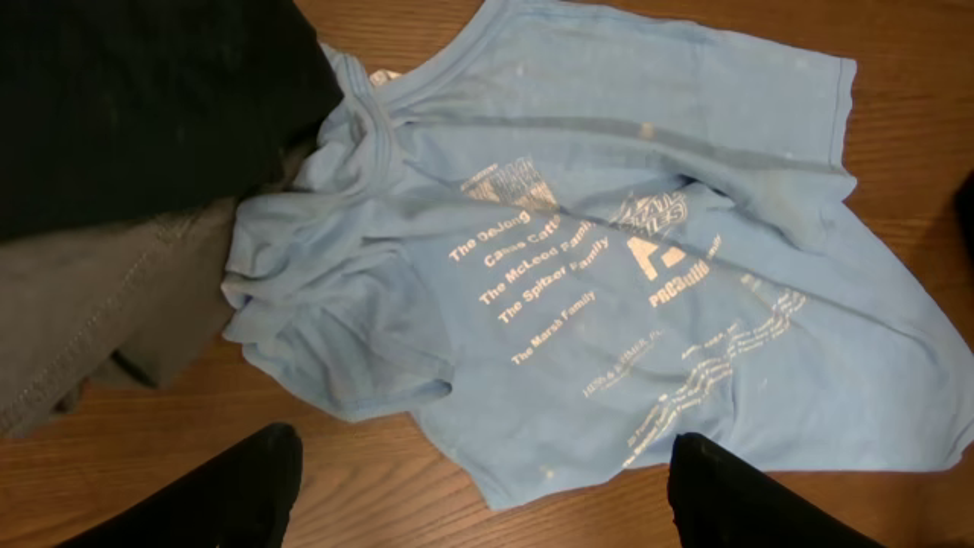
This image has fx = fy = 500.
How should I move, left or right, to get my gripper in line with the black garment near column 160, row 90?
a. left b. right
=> a
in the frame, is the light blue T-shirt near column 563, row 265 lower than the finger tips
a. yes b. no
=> b
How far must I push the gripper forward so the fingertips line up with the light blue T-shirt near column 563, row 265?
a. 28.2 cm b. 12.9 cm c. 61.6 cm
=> a
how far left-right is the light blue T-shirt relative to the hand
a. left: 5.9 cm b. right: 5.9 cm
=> b
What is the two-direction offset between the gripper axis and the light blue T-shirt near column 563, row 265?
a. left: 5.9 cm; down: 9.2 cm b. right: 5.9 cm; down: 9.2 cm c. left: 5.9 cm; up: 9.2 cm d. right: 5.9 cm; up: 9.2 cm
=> b
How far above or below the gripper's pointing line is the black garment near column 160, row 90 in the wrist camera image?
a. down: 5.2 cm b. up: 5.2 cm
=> b
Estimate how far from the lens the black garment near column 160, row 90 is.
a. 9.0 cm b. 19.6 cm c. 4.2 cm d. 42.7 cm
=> b
